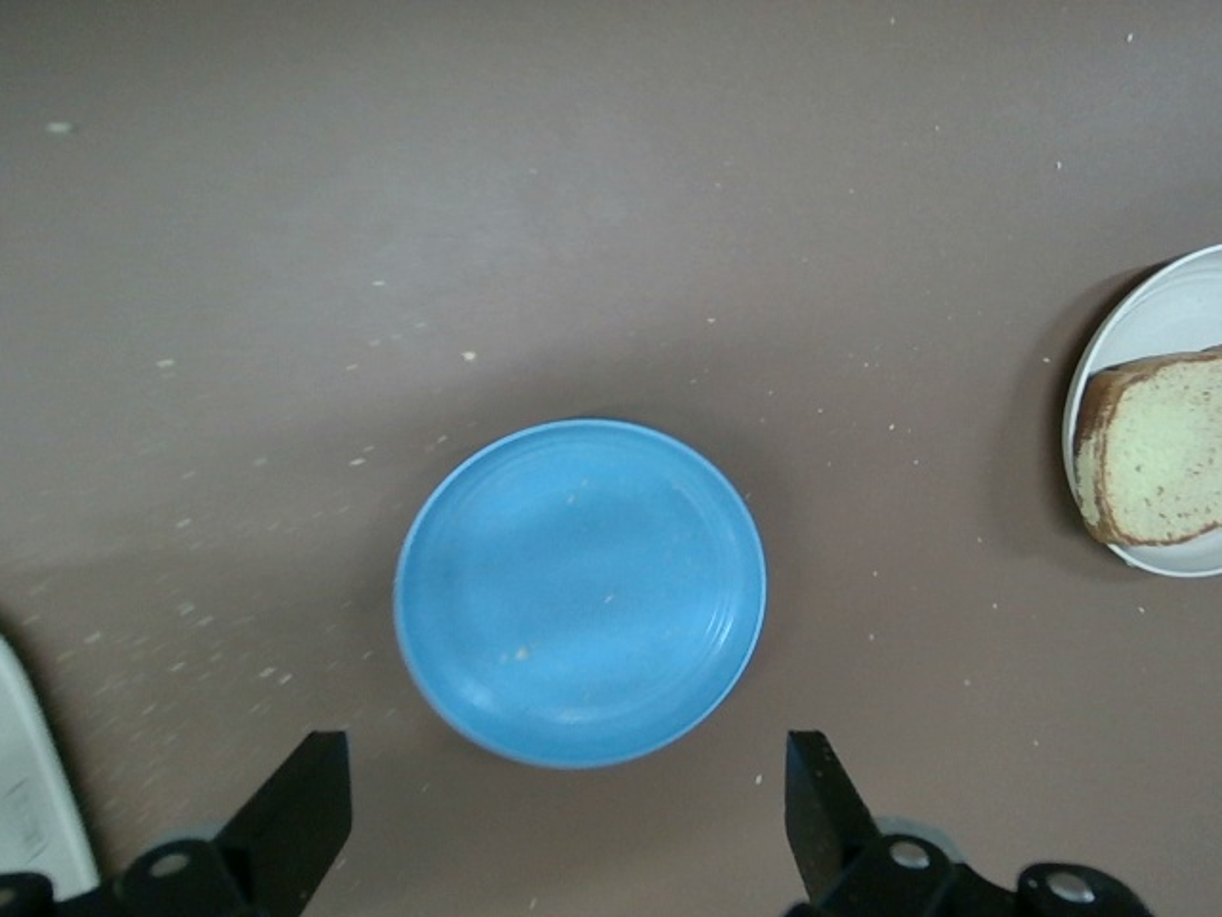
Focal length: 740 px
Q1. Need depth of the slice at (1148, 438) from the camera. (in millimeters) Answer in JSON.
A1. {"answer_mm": 413}

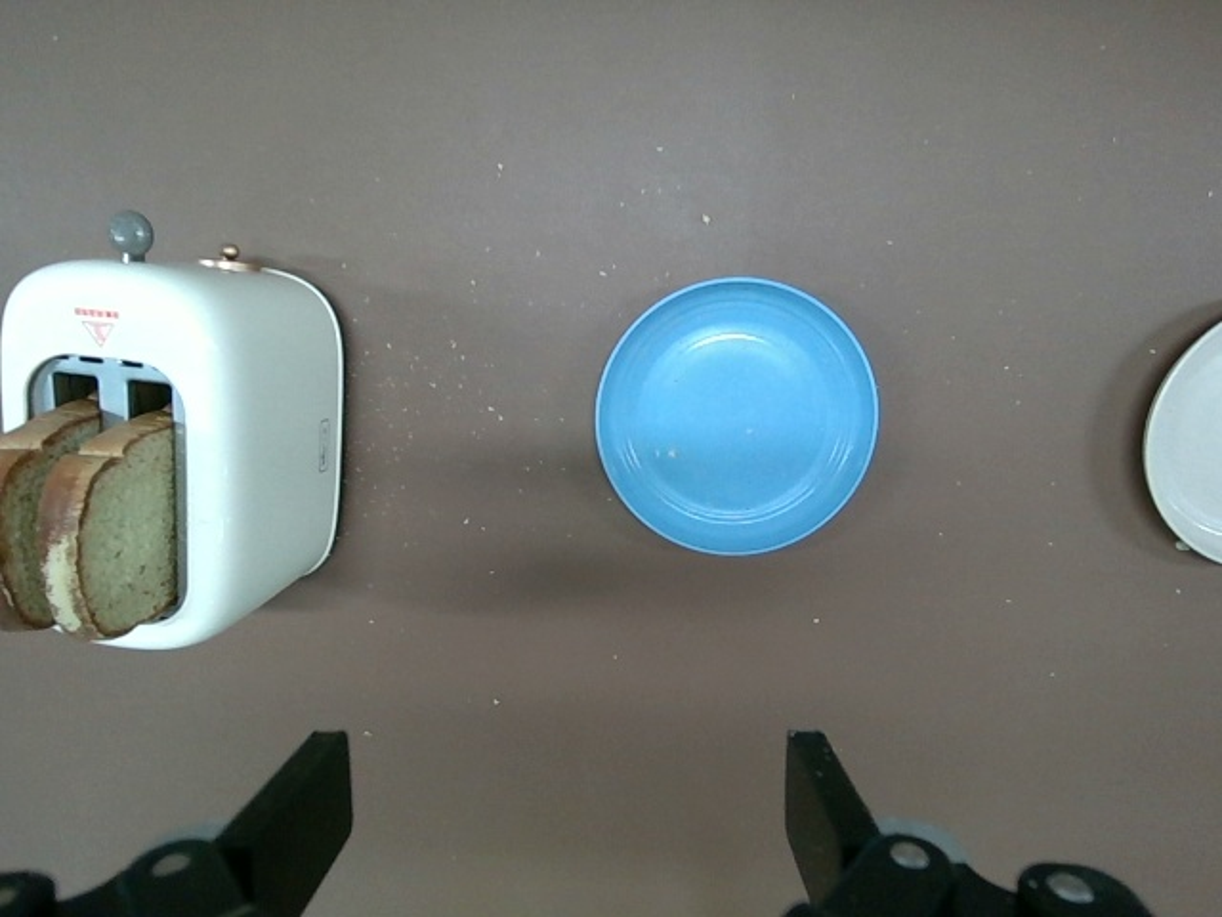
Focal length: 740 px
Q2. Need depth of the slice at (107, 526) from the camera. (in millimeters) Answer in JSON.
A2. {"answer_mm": 362}

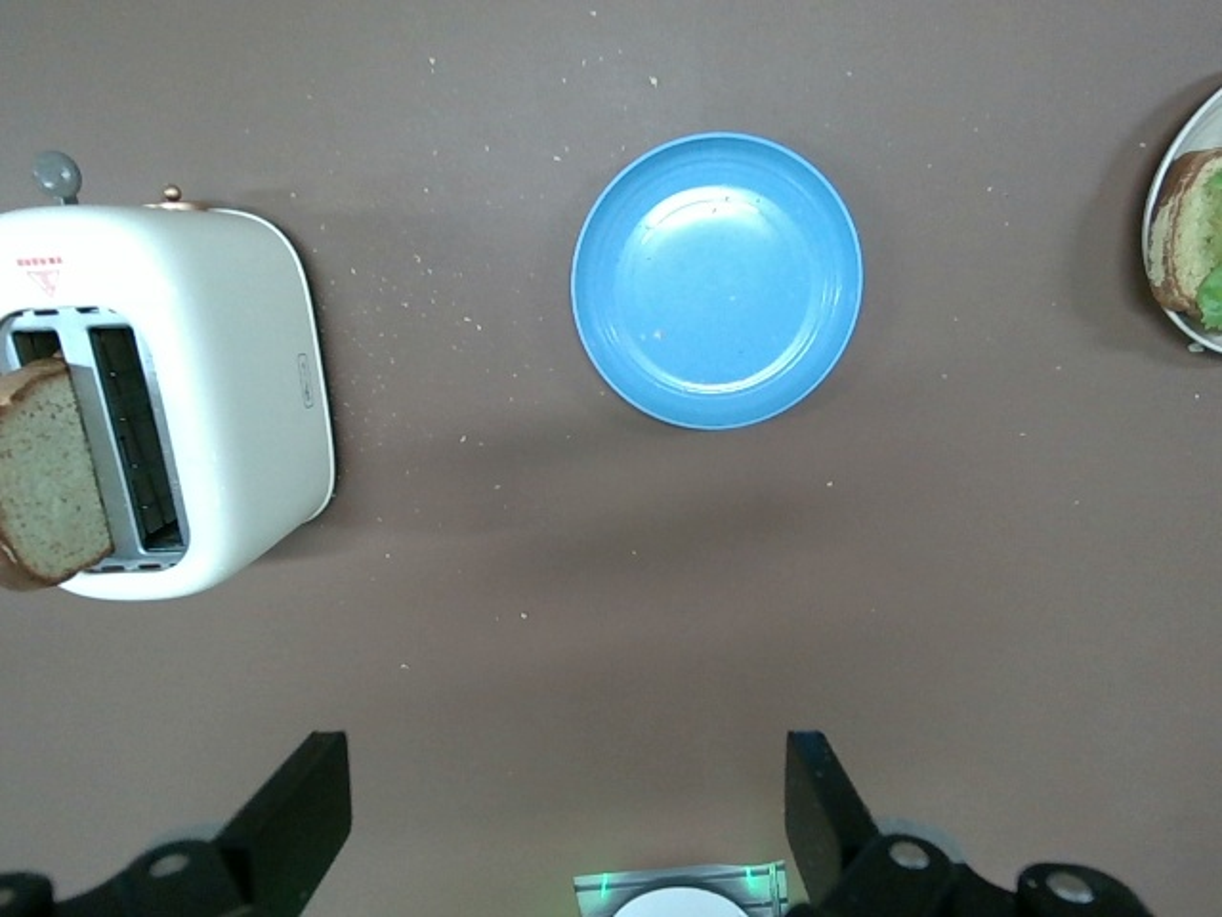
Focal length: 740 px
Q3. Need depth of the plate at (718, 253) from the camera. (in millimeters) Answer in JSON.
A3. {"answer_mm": 516}

